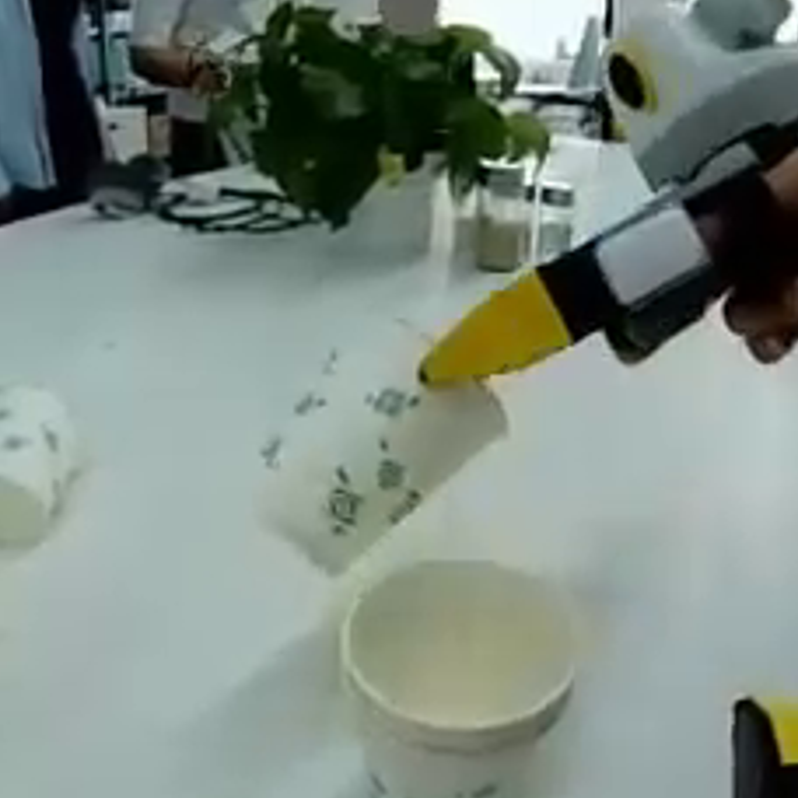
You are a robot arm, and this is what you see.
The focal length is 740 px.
- the paper cup near [372, 442] breadth: 7.2 cm
- camera-nearest of the paper cup near [372, 442] and the potted plant: the paper cup
- 3D distance between the potted plant near [341, 110] and the paper cup near [372, 442]: 57.0 cm
